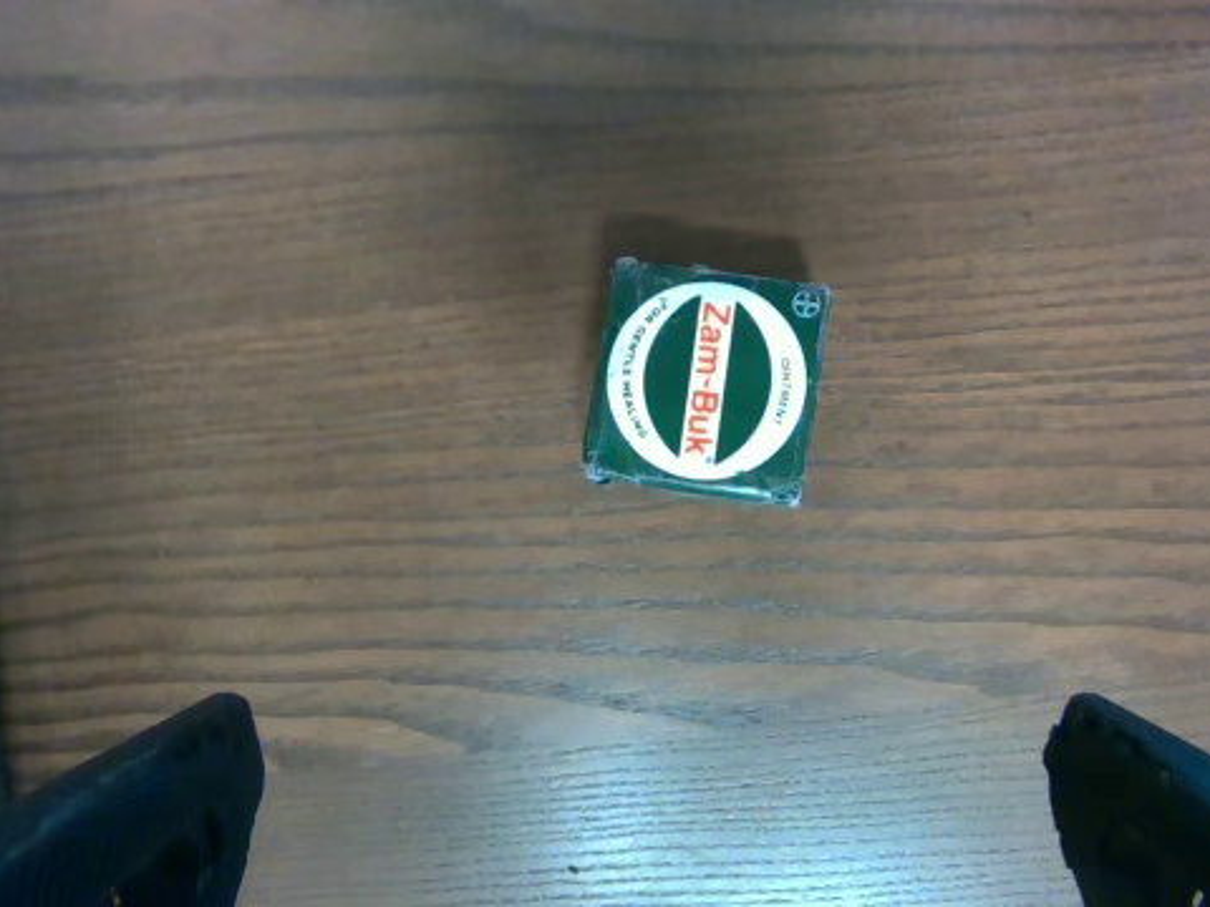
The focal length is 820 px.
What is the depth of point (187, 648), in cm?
26.2
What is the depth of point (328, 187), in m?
0.264
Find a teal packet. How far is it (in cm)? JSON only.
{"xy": [704, 401], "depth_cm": 23.0}
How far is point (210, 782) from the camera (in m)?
0.089
